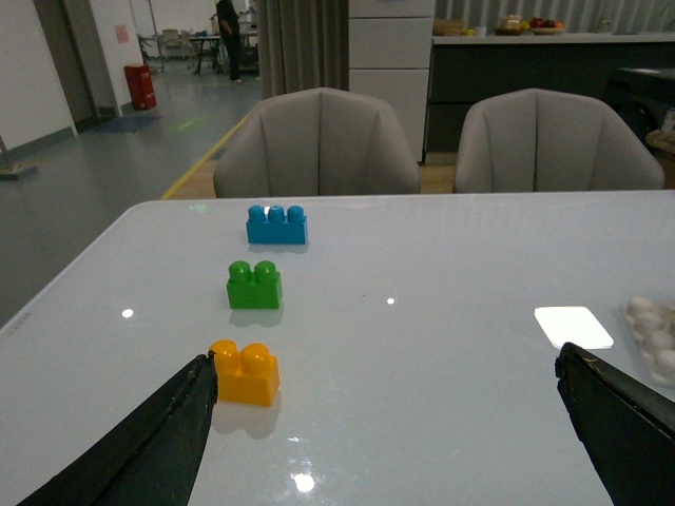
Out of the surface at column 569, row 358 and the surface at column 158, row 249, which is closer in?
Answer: The surface at column 569, row 358
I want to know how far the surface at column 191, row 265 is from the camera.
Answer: 654 mm
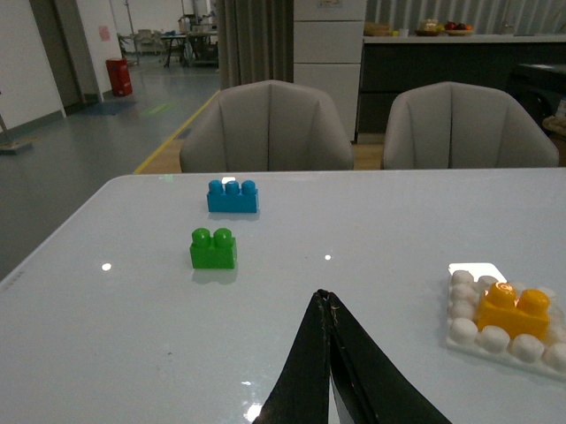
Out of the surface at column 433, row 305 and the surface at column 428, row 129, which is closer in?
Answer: The surface at column 433, row 305
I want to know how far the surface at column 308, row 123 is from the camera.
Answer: 1021 mm
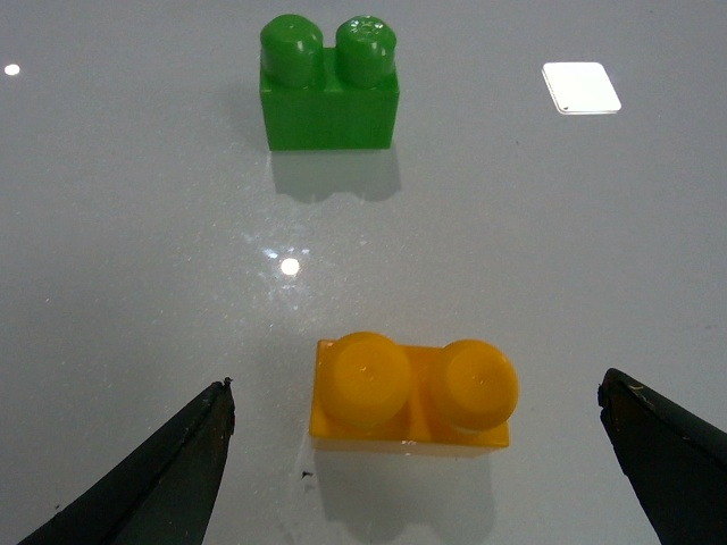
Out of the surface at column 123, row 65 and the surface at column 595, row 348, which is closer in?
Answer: The surface at column 595, row 348
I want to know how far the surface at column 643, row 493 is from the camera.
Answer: 88 mm
